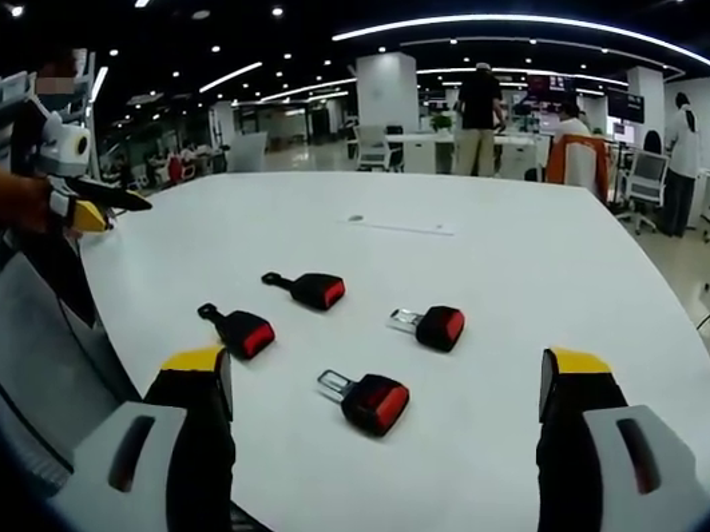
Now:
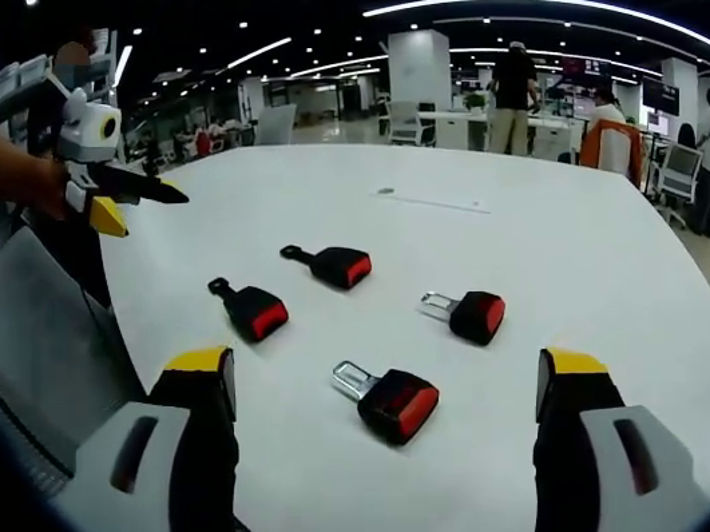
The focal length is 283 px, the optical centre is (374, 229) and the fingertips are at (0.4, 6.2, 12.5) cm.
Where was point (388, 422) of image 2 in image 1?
[367, 417]
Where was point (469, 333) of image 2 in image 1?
[434, 342]
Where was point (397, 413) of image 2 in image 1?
[375, 408]
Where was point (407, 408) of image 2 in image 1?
[382, 404]
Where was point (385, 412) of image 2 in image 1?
[364, 408]
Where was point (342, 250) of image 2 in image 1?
[318, 276]
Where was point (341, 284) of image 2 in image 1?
[319, 305]
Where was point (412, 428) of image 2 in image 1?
[388, 421]
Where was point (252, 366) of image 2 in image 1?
[244, 381]
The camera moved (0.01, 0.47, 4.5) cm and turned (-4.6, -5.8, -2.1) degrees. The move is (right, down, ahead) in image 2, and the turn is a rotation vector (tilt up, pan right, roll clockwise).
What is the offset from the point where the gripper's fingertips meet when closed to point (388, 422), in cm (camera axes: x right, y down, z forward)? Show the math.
In image 1: (367, 417)
Lens distortion: noticeable, but triangulation still works here
Corrected for the turn = (367, 417) rotated by (4.6, 5.8, 2.1) degrees = (389, 386)
Disparity in y = 386 − 422 = -36 px
Pixels from centre = 386 − 229 = 157 px
Depth = (focal length × move down − pixels from centre × move ahead) ÷ disparity = (283 × 0.47 − 157 × 4.5) ÷ (-36) = (133.01 − 706.5) ÷ (-36) = -573.49 ÷ (-36) = 15.9 cm
Right of the camera ≈ 0.9 cm
Down from the camera ≈ 13.1 cm
Offset = (right, down, depth) − fingertips = (0.9, 13.1, 15.9) − (0.4, 6.2, 12.5) = (0.5, 6.9, 3.4) cm
If I closed now, would that point be between the fingertips? no
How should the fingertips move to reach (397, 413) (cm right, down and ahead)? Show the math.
In image 1: (375, 408)
Lens distortion: noticeable, but triangulation still works here
Corrected for the turn = (375, 408) rotated by (4.6, 5.8, 2.1) degrees = (397, 379)
Disparity in y = 379 − 413 = -34 px
Pixels from centre = 379 − 229 = 150 px
Depth = (focal length × move down − pixels from centre × move ahead) ÷ disparity = (283 × 0.47 − 150 × 4.5) ÷ (-34) = (133.01 − 675) ÷ (-34) = -541.99 ÷ (-34) = 15.9 cm
Right of the camera ≈ 1.6 cm
Down from the camera ≈ 12.3 cm
Offset = (right, down, depth) − fingertips = (1.6, 12.3, 15.9) − (0.4, 6.2, 12.5) = (1.2, 6.1, 3.4) cm
If I closed now, would that point be between the fingertips? no
